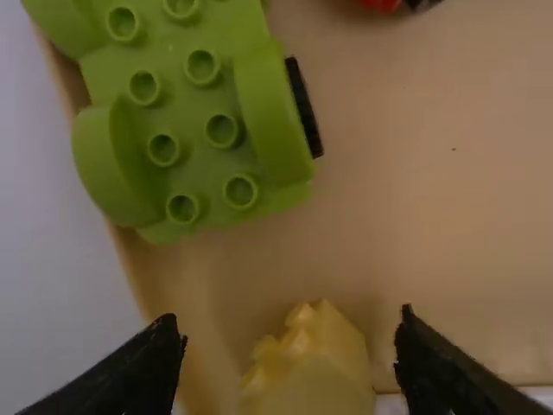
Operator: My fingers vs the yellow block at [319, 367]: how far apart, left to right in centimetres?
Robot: 0.9 cm to the right.
